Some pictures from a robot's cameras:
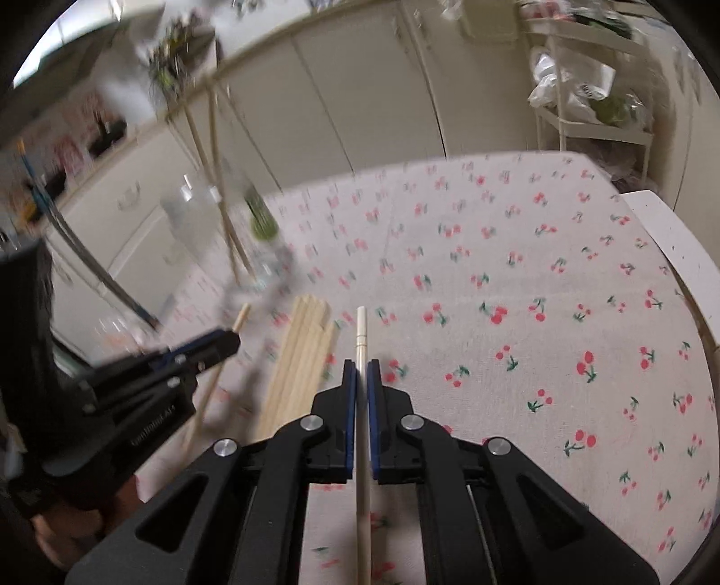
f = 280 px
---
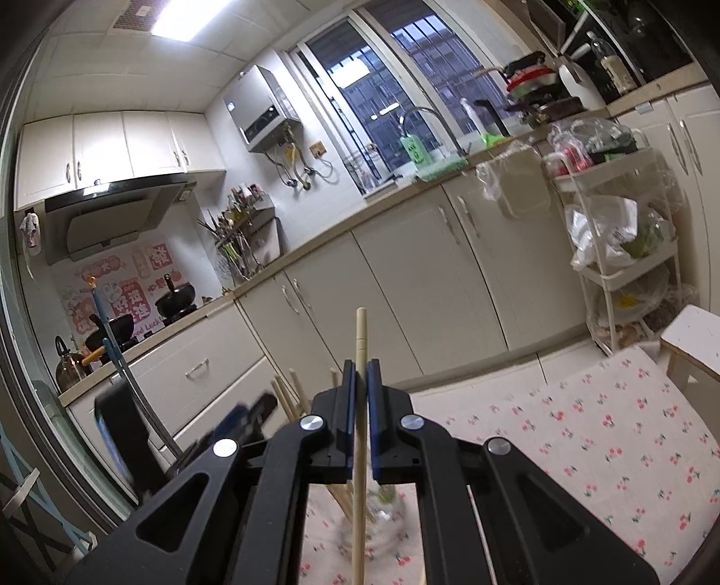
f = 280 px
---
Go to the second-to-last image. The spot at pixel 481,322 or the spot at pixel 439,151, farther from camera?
The spot at pixel 439,151

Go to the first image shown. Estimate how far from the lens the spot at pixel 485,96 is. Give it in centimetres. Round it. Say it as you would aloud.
Sixty-six centimetres

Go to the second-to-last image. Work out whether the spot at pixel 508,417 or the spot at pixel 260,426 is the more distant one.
The spot at pixel 260,426

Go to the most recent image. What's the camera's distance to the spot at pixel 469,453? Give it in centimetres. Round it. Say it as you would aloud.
Seven centimetres

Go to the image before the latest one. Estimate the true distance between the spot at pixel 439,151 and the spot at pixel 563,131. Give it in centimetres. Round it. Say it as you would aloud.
Fifty centimetres

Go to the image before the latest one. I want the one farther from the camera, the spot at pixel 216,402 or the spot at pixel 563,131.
The spot at pixel 563,131

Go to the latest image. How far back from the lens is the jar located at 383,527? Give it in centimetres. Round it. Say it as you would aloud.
Twenty-three centimetres

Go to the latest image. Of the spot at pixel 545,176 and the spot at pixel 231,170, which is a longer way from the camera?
The spot at pixel 231,170

